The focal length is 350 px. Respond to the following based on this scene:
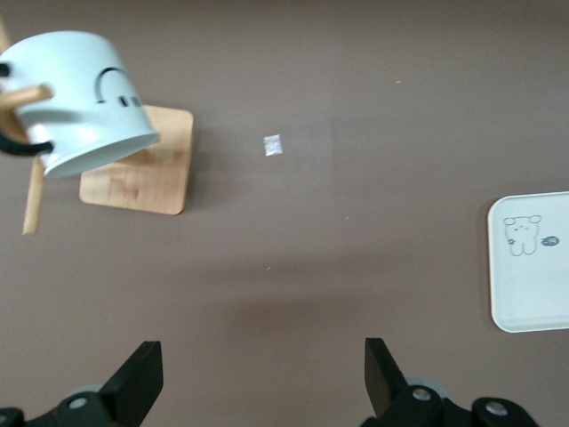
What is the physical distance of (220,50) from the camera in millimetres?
526

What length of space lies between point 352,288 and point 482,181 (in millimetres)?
266

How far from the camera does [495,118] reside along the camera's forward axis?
21.02 inches

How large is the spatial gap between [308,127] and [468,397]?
50.9 cm

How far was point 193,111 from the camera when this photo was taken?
1.746 feet

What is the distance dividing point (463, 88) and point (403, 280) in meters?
0.315

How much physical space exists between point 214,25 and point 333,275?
429 mm

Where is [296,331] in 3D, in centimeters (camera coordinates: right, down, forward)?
(1.5, 18.4, 55.4)

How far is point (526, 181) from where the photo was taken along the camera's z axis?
54.0 centimetres

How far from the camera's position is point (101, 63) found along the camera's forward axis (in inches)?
10.55

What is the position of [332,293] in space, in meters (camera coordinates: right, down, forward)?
(0.073, 0.121, 0.550)

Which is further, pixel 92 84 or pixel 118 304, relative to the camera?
pixel 118 304

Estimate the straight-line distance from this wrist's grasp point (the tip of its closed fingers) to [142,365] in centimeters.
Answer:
5.7

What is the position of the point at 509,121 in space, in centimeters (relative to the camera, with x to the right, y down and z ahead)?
(34.8, -15.0, 53.4)

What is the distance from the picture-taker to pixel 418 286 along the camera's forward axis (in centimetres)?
55.0

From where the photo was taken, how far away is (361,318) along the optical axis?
0.553 m

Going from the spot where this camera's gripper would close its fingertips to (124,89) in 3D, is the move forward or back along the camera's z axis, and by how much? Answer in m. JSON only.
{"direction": "forward", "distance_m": 0.116}

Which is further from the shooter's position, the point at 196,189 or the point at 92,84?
the point at 196,189

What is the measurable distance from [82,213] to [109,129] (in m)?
0.340

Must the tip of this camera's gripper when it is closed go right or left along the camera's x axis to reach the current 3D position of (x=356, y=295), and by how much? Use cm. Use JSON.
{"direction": "right", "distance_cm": 12.0}

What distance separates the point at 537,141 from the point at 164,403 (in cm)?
73.0

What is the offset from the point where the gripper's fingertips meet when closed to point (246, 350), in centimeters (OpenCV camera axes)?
(-5.5, 15.2, 39.1)

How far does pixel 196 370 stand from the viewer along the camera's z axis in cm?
55.7

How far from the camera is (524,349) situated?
55.7cm
